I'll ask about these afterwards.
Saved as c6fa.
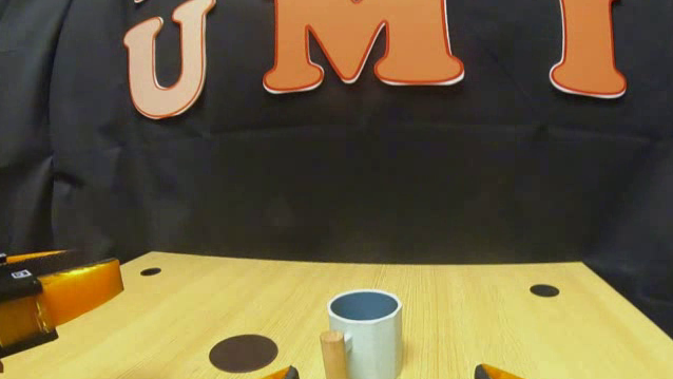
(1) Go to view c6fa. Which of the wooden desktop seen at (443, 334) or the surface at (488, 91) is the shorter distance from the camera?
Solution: The wooden desktop seen at (443, 334)
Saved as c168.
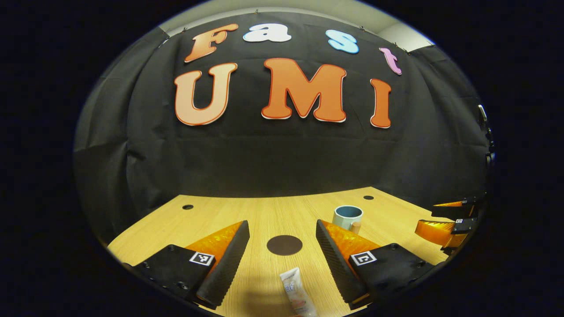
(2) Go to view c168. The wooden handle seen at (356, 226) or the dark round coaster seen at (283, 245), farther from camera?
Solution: The dark round coaster
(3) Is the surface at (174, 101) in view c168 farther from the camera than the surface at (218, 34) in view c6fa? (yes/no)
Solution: No
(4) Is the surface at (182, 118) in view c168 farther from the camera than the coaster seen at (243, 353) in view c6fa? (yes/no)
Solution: Yes
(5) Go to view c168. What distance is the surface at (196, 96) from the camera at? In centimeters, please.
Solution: 45.2 centimeters
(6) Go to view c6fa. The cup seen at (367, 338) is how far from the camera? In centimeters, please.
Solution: 30.1 centimeters
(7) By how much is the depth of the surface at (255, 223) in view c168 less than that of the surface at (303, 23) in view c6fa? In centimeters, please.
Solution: 16.7 centimeters
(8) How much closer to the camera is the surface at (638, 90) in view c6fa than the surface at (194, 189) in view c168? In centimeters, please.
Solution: 16.6 centimeters
